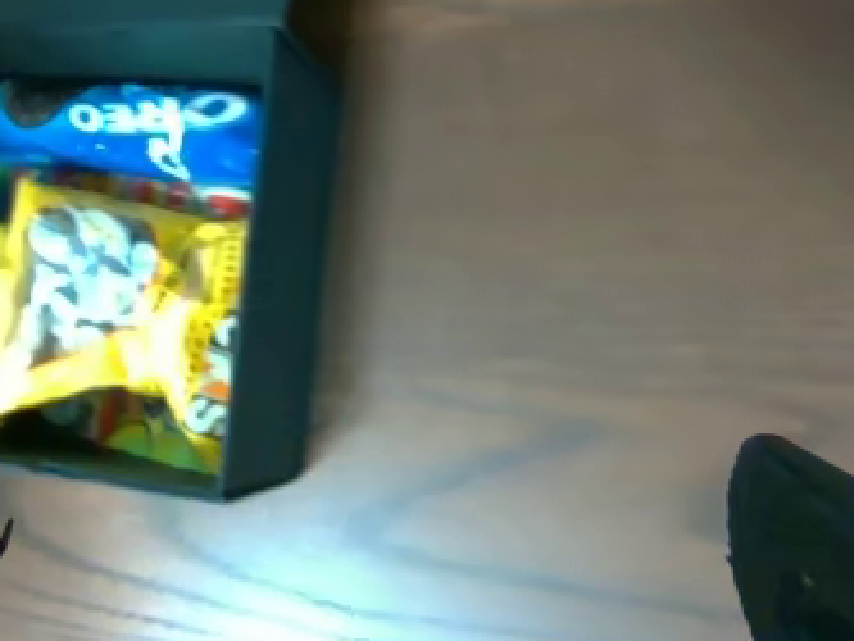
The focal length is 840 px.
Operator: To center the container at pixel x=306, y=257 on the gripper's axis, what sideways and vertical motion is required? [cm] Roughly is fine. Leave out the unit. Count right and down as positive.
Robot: [-2, 10]
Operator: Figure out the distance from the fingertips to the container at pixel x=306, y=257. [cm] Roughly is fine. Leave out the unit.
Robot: 27
